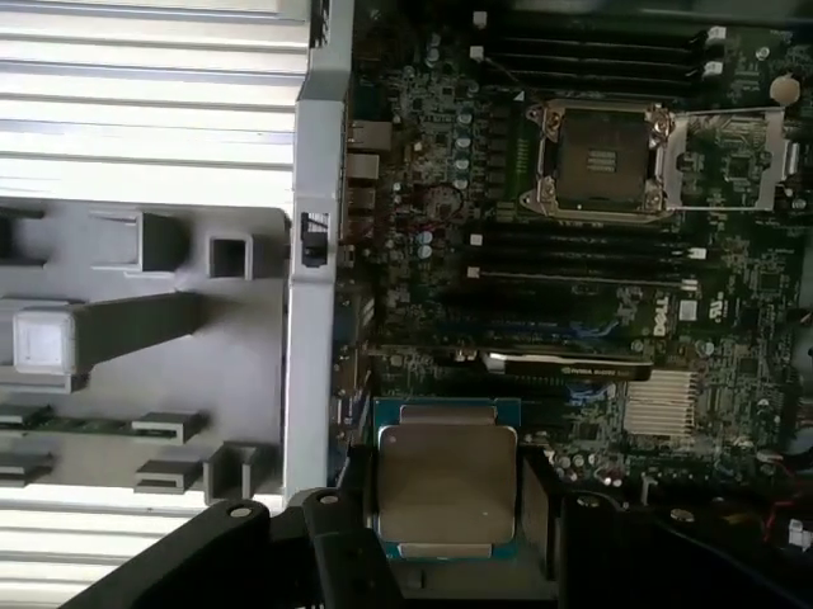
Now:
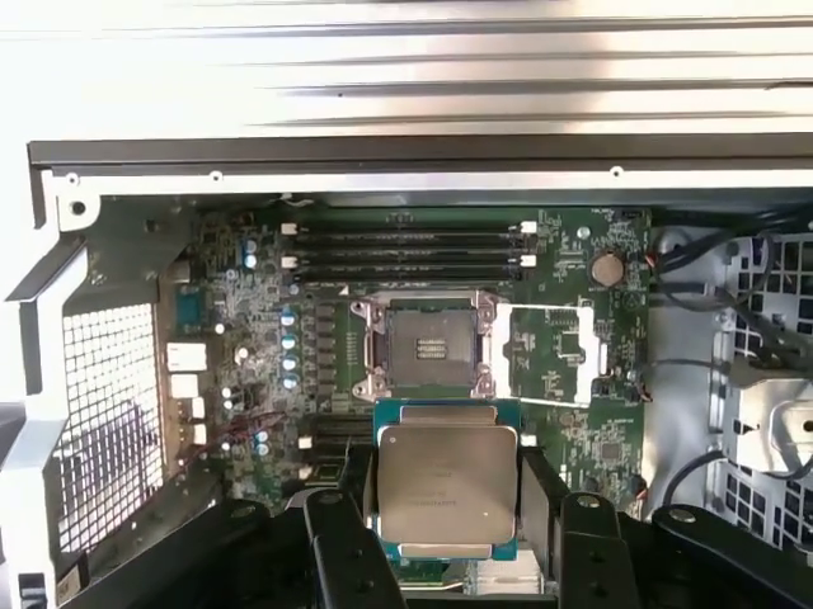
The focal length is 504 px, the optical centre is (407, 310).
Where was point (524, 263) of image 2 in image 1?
[710, 70]
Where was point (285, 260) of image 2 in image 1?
[473, 50]
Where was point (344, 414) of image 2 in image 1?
[508, 223]
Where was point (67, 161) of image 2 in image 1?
out of view
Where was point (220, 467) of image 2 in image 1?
[376, 272]
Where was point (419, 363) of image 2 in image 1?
[589, 175]
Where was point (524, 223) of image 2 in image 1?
[712, 30]
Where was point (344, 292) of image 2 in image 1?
[520, 98]
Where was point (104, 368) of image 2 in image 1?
hidden
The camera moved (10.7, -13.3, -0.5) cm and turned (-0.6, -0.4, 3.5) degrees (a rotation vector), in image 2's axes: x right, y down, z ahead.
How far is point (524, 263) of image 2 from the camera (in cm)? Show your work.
Same point in image 1: (710, 70)
Lens distortion: small
With the camera's turn undone = (710, 70) rotated by (0.6, 0.4, -3.5) degrees = (701, 44)
Disparity in y = 44 - 263 = -219 px
Pixels from centre = 44 - 310 = -266 px
Depth = (focal length · move down - pixels from centre · move ahead) / disparity = (504 · (-13.3) - (-266) · (-0.5)) / (-219) = (-6703.2 - 133) / (-219) = -6836.2 / (-219) = 31.2 cm
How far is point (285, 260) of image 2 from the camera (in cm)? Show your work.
Same point in image 1: (473, 50)
Lens distortion: small
With the camera's turn undone = (473, 50) rotated by (0.6, 0.4, -3.5) degrees = (461, 39)
Disparity in y = 39 - 260 = -221 px
Pixels from centre = 39 - 310 = -271 px
Depth = (focal length · move down - pixels from centre · move ahead) / disparity = (504 · (-13.3) - (-271) · (-0.5)) / (-221) = (-6703.2 - 135.5) / (-221) = -6838.7 / (-221) = 30.9 cm
